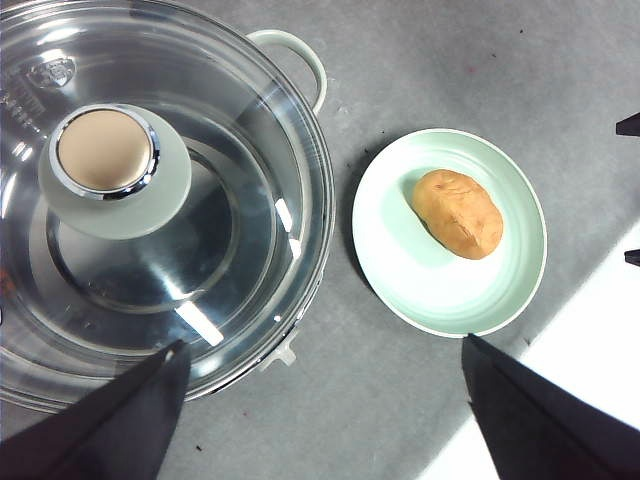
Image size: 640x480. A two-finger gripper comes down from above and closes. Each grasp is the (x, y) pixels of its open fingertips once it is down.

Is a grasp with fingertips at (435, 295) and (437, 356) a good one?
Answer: Yes

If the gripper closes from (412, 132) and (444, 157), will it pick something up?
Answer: No

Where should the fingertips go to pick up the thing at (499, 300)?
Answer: [[425, 125], [432, 164]]

